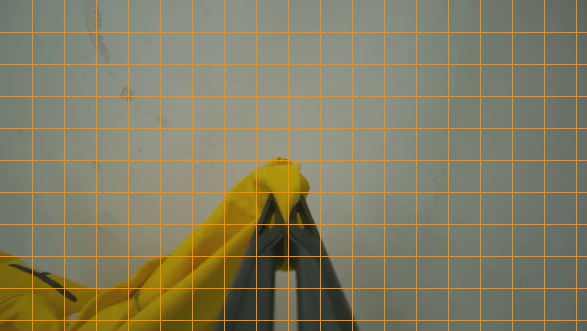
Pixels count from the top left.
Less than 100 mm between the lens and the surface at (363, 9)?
No
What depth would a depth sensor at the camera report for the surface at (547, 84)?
~219 mm
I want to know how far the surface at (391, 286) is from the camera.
~275 mm
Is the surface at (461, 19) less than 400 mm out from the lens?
Yes
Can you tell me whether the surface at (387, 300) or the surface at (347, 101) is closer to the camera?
The surface at (347, 101)
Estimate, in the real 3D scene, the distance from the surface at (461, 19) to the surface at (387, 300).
~294 mm
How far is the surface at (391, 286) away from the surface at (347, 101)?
~210 mm
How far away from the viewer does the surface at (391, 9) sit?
~220 mm
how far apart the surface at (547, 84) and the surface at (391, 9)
~160 mm
